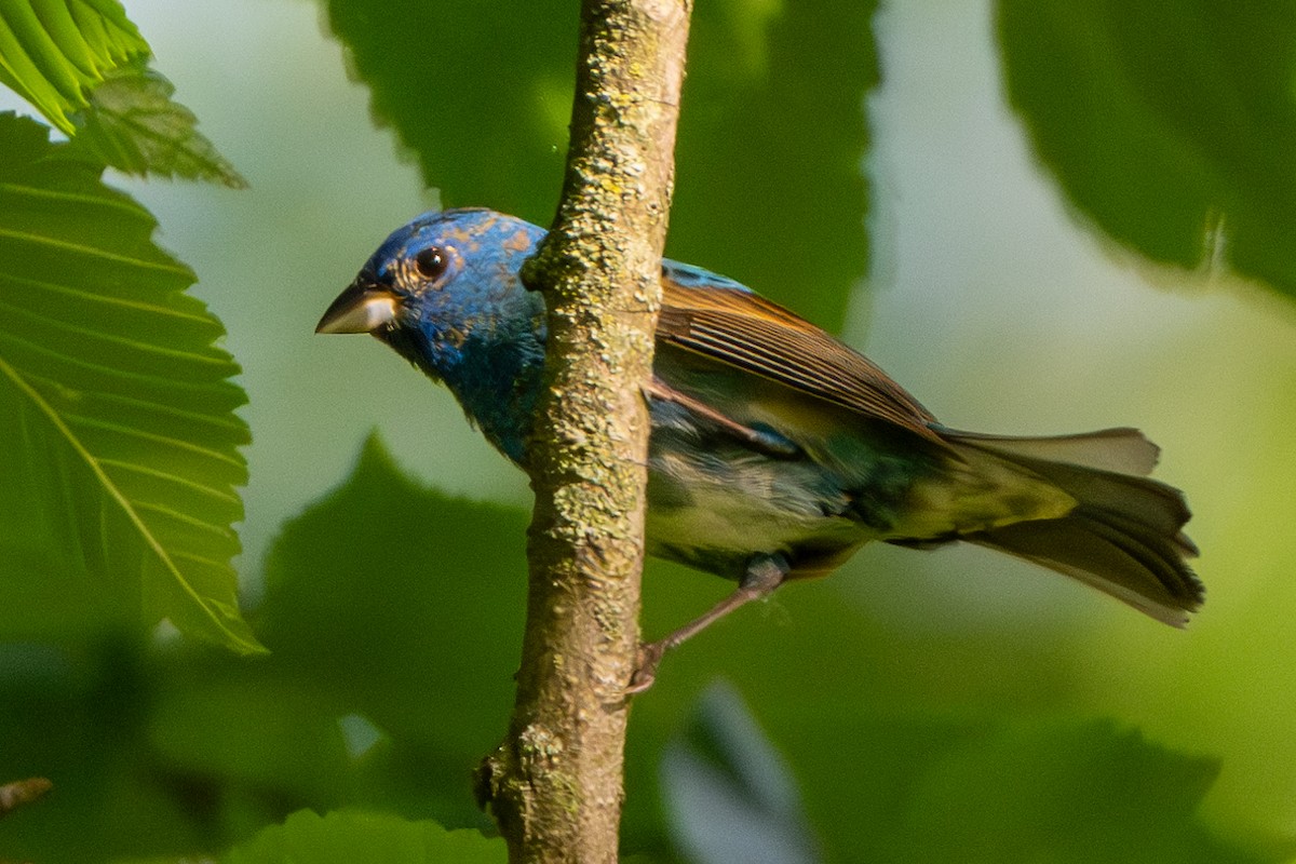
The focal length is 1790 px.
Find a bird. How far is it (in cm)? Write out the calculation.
Position in the image: (777, 434)
Opposite edges: (342, 292), (1198, 583)
Size in pixels = sqrt((1198 - 342)^2 + (583 - 292)^2) = 904 px
Actual size ≈ 12.6 cm
Distance from the camera = focal length * actual size / size in pixels = 1790 * 12.6 / 904 = 24.9 cm
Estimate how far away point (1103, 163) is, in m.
0.302
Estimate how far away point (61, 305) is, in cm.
24.5
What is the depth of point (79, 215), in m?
0.240
